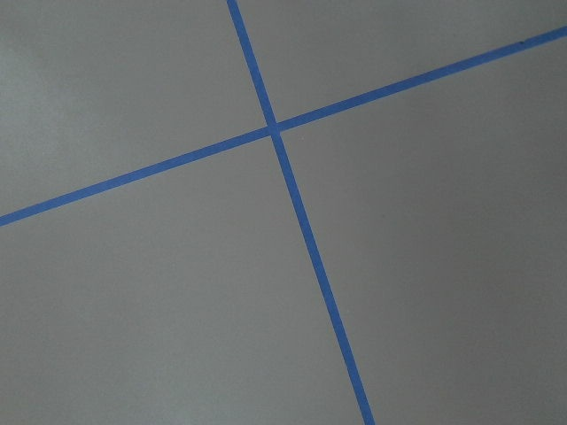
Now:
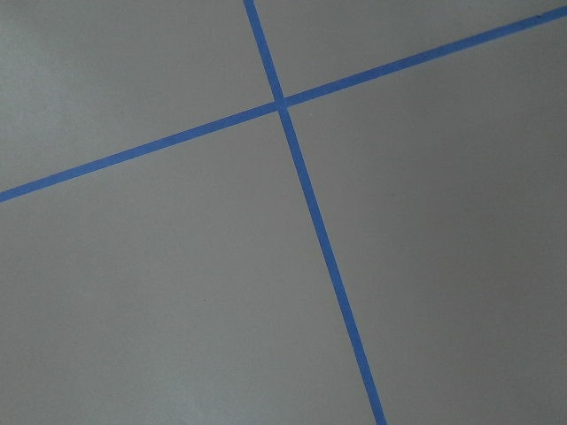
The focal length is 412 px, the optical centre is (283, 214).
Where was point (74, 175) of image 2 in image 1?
[73, 199]
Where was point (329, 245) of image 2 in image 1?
[322, 266]
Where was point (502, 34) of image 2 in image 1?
[486, 60]
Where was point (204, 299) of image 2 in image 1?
[200, 320]
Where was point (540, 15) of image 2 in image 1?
[523, 41]
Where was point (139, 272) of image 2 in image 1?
[136, 293]
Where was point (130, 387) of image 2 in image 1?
[128, 407]
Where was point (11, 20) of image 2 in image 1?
[10, 49]
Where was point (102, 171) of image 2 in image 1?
[100, 195]
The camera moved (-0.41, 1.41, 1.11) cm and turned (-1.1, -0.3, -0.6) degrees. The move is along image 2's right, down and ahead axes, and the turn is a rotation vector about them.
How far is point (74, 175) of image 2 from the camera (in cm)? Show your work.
In image 1: (73, 199)
Lens distortion: small
With the camera's turn undone = (73, 199) rotated by (1.1, 0.3, 0.6) degrees = (76, 189)
Shift in y = 189 − 175 = 14 px
Pixels from centre = 189 − 214 = -25 px
Depth = (focal length × move down − pixels from centre × move ahead) ÷ shift = (412 × 1.41 − (-25) × 1.11) ÷ 14 = (580.92 − (-27.75)) ÷ 14 = 608.67 ÷ 14 = 43.5 cm
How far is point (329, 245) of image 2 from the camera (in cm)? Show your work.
In image 1: (322, 266)
Lens distortion: small
With the camera's turn undone = (322, 266) rotated by (1.1, 0.3, 0.6) degrees = (324, 258)
Shift in y = 258 − 245 = 13 px
Pixels from centre = 258 − 214 = 44 px
Depth = (focal length × move down − pixels from centre × move ahead) ÷ shift = (412 × 1.41 − 44 × 1.11) ÷ 13 = (580.92 − 48.84) ÷ 13 = 532.08 ÷ 13 = 40.9 cm
